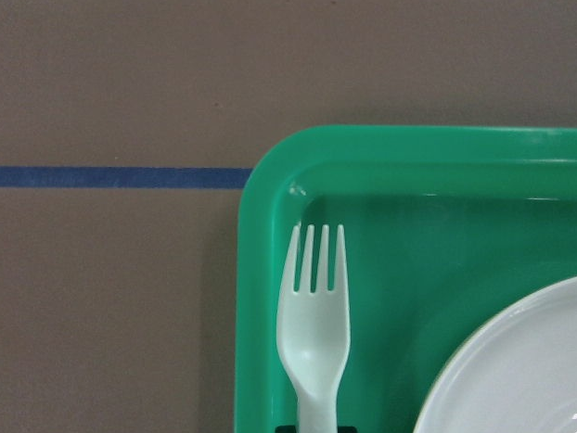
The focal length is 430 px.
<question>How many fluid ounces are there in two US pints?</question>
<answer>Two US pints equal 32 US fluid ounces.</answer>
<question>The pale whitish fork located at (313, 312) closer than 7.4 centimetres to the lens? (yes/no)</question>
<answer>no</answer>
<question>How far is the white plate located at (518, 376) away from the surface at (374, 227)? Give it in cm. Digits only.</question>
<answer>8.7</answer>
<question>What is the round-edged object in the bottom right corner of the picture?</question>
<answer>A white plate</answer>
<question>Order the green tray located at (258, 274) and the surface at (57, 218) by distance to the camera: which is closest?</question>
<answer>green tray located at (258, 274)</answer>
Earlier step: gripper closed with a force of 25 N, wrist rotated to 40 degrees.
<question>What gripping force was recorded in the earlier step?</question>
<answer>25 N</answer>
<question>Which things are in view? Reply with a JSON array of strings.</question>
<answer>["white fork", "white plate", "green tray", "blue stripe", "brownish surface"]</answer>
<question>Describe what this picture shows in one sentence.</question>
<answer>A white fork and part of a white plate are in a green tray on a brownish surface with a blue stripe.</answer>
